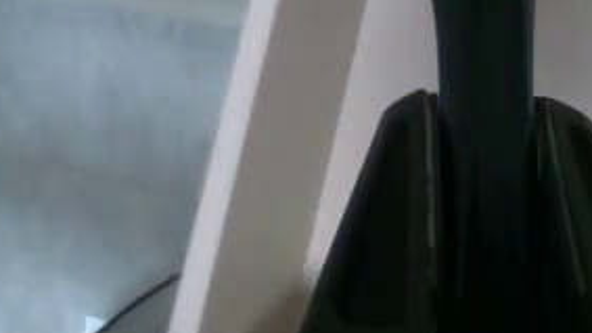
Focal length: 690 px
Query: Kindly provide the distance between point (111,74) and point (74,147). Use centimetres.
Result: 12.7 cm
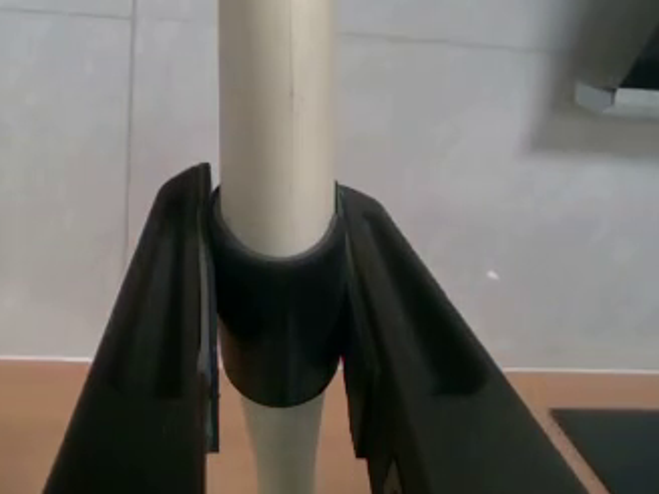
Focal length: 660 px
Query: Kindly provide the distance between point (207,93) and point (207,39). Use centimetres.
Result: 5.6 cm
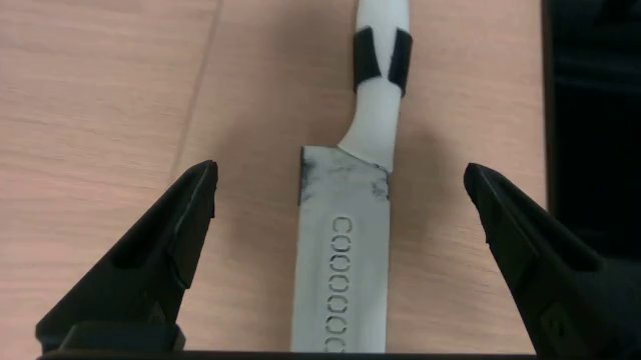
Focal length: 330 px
Query: Kindly provide the distance between point (493,291) and point (415,100). Use centimetres.
Result: 11.9 cm
